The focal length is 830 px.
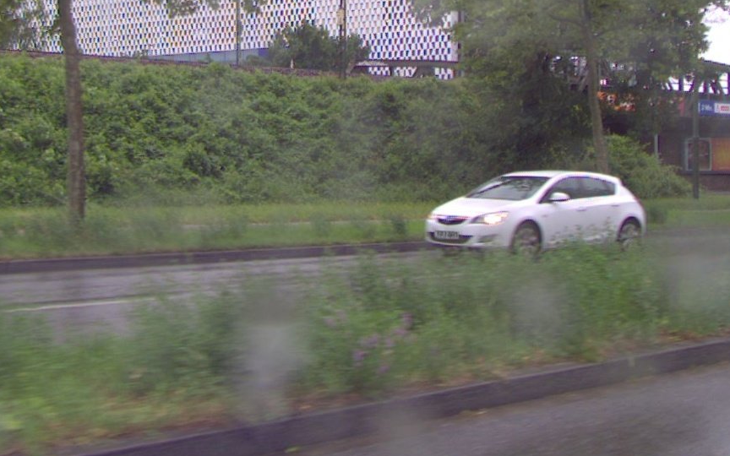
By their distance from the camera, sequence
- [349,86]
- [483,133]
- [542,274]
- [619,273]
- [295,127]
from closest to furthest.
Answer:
[542,274] < [619,273] < [295,127] < [483,133] < [349,86]

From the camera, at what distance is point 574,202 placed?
1511 centimetres

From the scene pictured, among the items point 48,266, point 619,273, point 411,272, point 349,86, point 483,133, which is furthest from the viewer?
point 349,86

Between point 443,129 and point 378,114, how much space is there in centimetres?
377

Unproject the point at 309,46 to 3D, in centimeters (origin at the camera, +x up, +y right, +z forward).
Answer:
(1653, -530, 7814)

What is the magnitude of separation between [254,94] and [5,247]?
2402cm

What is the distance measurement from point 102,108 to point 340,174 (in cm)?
931

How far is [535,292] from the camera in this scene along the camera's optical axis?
22.0 ft

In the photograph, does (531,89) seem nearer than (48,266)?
No

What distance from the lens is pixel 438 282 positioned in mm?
6853

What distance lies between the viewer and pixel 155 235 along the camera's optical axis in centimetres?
1349

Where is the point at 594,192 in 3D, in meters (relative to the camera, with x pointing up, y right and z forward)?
(0.65, 3.99, 15.78)

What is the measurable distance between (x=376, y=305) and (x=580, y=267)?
5.26 feet

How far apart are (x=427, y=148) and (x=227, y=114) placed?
9.05 m

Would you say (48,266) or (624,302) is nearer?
(624,302)

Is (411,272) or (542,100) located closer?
(411,272)

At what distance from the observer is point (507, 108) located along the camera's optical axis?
35.9 meters

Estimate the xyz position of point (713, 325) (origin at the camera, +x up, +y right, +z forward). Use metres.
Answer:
(-0.73, 2.73, 7.34)

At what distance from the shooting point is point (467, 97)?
42788 millimetres

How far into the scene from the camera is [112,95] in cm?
2958

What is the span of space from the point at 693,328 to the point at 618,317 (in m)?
0.53

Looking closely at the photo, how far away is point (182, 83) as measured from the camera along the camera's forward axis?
104 feet

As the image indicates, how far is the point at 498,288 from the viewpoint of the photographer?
6.59m
